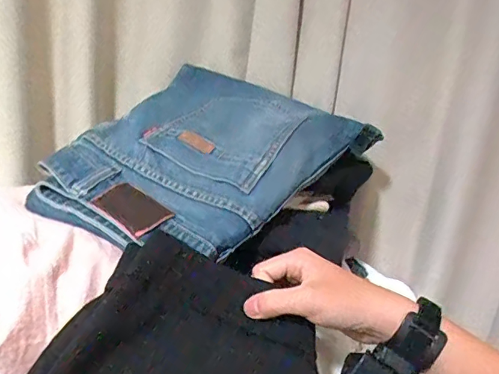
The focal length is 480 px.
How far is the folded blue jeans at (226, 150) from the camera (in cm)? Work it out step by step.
Edges: (28, 207), (382, 137)
Physical span ≈ 44.9 cm
Span in pixels = sqrt((382 - 28)^2 + (207 - 137)^2) = 361 px
Distance from the camera = focal length * physical span / span in pixels = 480 * 44.9 / 361 = 59.7 cm
